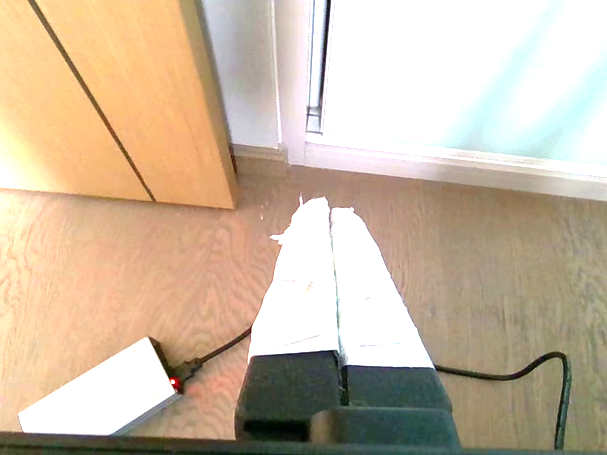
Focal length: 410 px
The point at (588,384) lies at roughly six hundred ninety millimetres from the camera.
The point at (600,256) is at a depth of seven hundred ninety-nine millimetres.
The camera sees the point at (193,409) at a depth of six hundred fifty-seven millimetres.
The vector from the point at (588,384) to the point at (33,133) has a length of nine hundred eighty-three millimetres.
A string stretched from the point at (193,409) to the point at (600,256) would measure eight hundred millimetres.
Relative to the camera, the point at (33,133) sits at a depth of six hundred fourteen millimetres.
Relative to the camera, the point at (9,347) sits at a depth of six hundred ninety millimetres.
